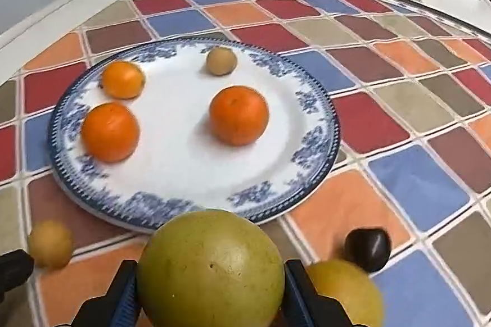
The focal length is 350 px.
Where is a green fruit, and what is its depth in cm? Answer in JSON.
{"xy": [210, 280], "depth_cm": 9.0}
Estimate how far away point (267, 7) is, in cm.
41.7
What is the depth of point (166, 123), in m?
0.256
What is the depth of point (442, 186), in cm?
22.1
